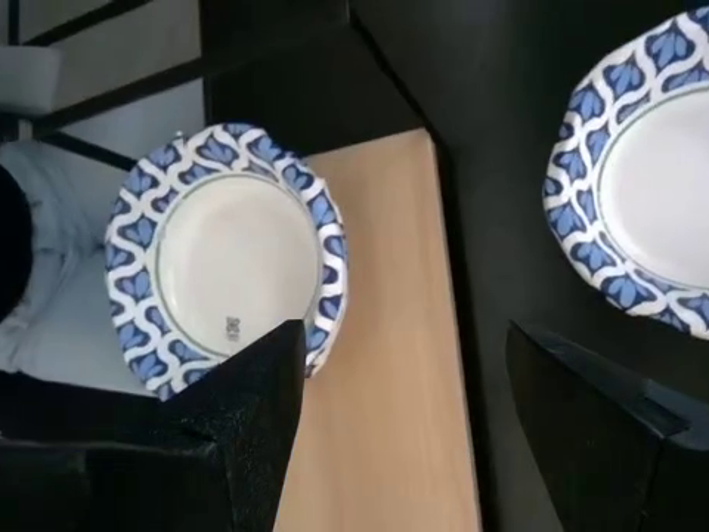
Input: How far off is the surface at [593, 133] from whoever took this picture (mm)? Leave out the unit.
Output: 293
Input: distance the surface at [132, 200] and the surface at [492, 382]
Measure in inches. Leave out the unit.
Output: 10.9
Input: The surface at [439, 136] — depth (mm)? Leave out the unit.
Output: 360
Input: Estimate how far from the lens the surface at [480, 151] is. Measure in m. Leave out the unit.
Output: 0.347
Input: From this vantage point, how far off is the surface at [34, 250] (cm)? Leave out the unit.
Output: 70.5
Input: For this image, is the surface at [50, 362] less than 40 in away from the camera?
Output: Yes.
